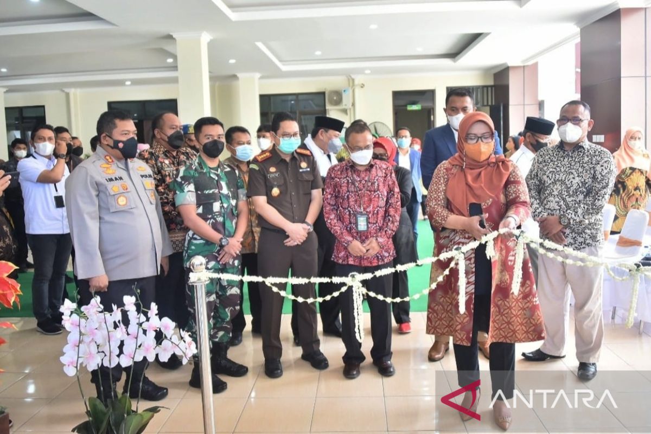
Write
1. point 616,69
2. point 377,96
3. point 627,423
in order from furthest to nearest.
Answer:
point 377,96 → point 616,69 → point 627,423

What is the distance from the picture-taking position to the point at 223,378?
11.0 feet

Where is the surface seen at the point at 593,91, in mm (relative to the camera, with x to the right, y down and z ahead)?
(4041, -1888, 8312)

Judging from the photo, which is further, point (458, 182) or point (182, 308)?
point (182, 308)

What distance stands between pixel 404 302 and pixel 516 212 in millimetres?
1711

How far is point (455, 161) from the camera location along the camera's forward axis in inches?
106

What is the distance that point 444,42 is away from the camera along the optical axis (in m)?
10.8

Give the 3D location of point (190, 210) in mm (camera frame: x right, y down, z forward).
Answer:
(-755, -38, 3084)

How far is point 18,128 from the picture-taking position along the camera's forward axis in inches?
602

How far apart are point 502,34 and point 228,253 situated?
781cm

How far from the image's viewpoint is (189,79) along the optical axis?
26.9ft

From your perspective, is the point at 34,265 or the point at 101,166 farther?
the point at 34,265

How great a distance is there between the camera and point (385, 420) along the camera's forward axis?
273 cm

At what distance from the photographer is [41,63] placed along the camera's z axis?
11.6 metres

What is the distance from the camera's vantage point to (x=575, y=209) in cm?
310

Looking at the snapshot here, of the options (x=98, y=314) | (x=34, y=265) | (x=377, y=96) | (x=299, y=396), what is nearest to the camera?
(x=98, y=314)

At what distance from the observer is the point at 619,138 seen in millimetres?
7695

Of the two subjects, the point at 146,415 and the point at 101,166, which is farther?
the point at 101,166

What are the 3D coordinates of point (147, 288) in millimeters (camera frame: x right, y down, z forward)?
(-969, 388, 2994)

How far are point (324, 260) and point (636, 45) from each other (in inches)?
239

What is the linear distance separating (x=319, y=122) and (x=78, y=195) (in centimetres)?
188

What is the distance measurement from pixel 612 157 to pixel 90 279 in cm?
288

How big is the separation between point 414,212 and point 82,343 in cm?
373
